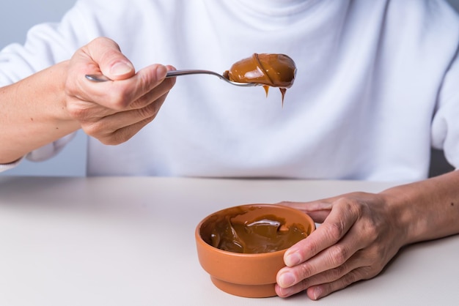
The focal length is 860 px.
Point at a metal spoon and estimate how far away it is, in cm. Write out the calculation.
Pixel: (177, 74)
Edges: (85, 75), (259, 84)
Size in pixels = √((259 − 85)² + (84 − 75)²) = 174 px
Physical size ≈ 15.8 cm
Depth = focal length × physical size / size in pixels = 860 × 15.8 / 174 = 78.1 cm
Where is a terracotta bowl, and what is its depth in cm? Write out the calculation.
Pixel: (248, 264)
Edges: (210, 273), (303, 213)
Size in pixels = √((303 − 210)² + (273 − 213)²) = 111 px
Physical size ≈ 10.2 cm
Depth = focal length × physical size / size in pixels = 860 × 10.2 / 111 = 79.0 cm
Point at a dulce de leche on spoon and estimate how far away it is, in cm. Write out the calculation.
Pixel: (265, 71)
Edges: (225, 71), (295, 72)
Size in pixels = √((295 − 225)² + (72 − 71)²) = 70 px
Physical size ≈ 7.2 cm
Depth = focal length × physical size / size in pixels = 860 × 7.2 / 70 = 88.5 cm
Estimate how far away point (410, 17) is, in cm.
114.1
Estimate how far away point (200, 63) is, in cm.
117.4
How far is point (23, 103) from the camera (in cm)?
95.4
